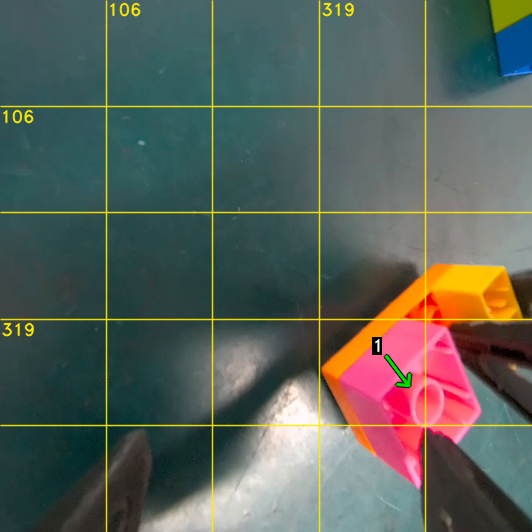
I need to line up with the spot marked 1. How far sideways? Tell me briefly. 3.5 cm right or so.
